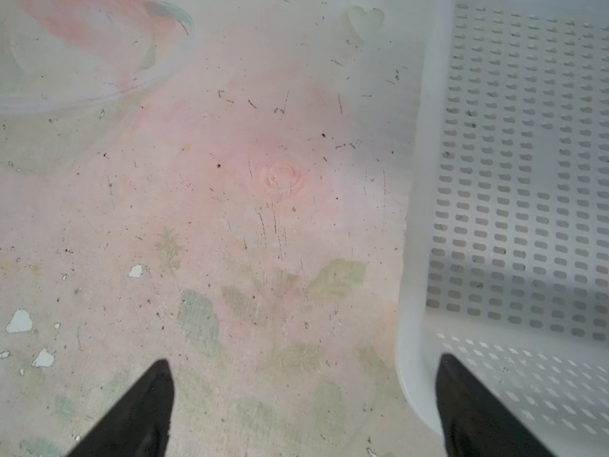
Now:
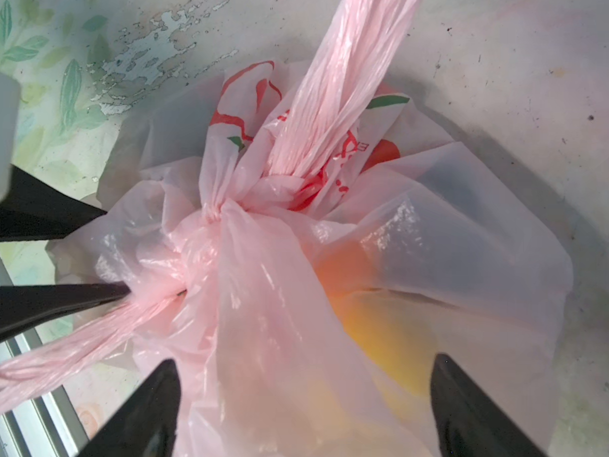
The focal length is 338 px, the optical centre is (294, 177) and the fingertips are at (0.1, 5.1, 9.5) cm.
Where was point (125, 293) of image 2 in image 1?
out of view
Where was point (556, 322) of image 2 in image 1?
[264, 307]
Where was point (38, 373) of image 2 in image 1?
out of view
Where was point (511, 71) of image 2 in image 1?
[159, 161]
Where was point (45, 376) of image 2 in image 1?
out of view
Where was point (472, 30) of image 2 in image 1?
[121, 147]
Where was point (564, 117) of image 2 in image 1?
[204, 174]
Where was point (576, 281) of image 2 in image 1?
[261, 273]
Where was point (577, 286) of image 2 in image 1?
[263, 276]
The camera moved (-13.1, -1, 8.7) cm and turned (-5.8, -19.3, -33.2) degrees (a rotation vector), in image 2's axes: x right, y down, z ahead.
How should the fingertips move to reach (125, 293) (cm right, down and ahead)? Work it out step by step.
Match in image 1: out of view, so can't triangulate
Depth by eye ≈ 16.6 cm
Right of the camera ≈ -8.4 cm
Down from the camera ≈ 5.3 cm
From the fingertips = (right, down, depth) − fingertips = (-8.4, 5.3, 16.6) − (0.1, 5.1, 9.5) = (-8.5, 0.2, 7.1) cm
Between the fingers? no
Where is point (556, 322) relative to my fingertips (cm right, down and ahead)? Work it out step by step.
Match in image 1: (264, 307)
Lens distortion: small
Without the rotation = (264, 307) rotated by (5.8, 19.3, 33.2) degrees = (317, 266)
Shift in x = 317 − 556 = -239 px
Pixels from centre = 317 − 294 = 23 px
Depth = (focal length × move right − pixels from centre × move ahead) / shift = (338 × (-13.1) − 23 × 8.7) / (-239) = (-4427.8 − 200.1) / (-239) = -4627.9 / (-239) = 19.4 cm
Right of the camera ≈ 15.1 cm
Down from the camera ≈ 7.7 cm
From the fingertips = (right, down, depth) − fingertips = (15.1, 7.7, 19.4) − (0.1, 5.1, 9.5) = (15.0, 2.6, 9.9) cm
Between the fingers? no
